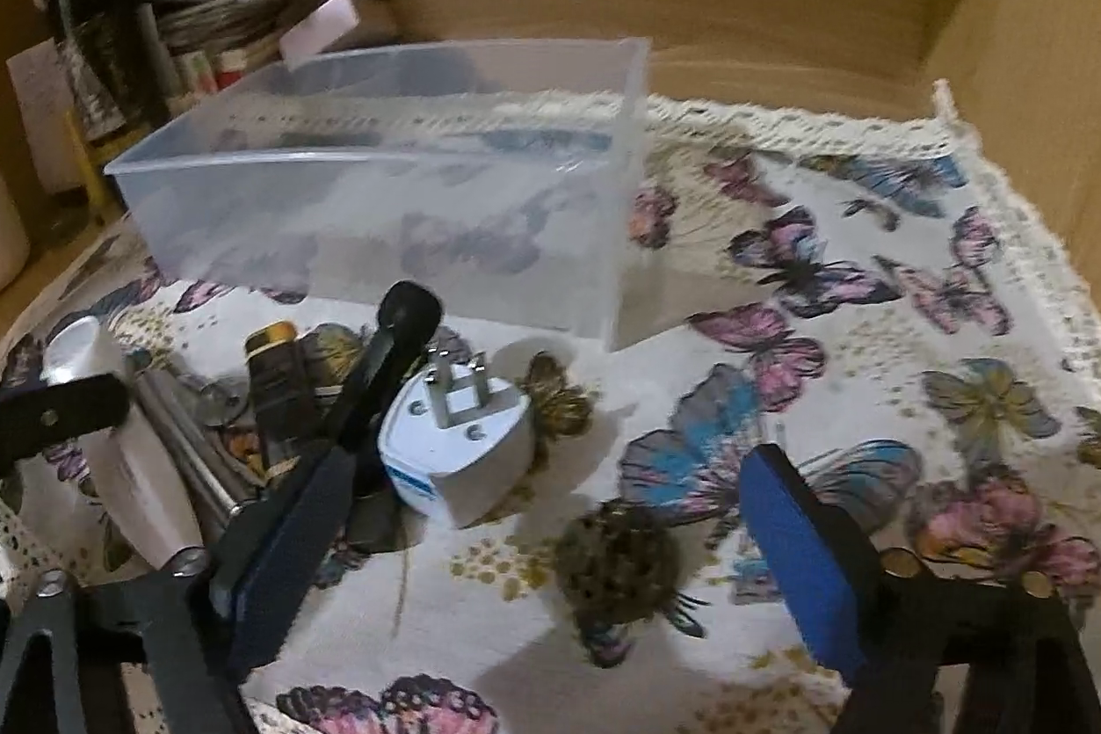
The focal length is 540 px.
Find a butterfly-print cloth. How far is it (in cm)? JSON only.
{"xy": [871, 308], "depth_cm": 20.5}
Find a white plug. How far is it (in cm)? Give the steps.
Position in the image: (456, 434)
Endpoints: (402, 498), (506, 381)
Size in pixels = sqrt((506 - 402)**2 + (498 - 381)**2) = 157 px
Real size ~ 4.5 cm
Distance = focal length * real size / size in pixels = 540 * 4.5 / 157 = 15.5 cm
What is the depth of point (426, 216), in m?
0.18
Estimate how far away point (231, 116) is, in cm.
29.1
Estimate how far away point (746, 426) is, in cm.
16.8
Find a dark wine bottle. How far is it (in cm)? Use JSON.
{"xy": [114, 41], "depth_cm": 27.0}
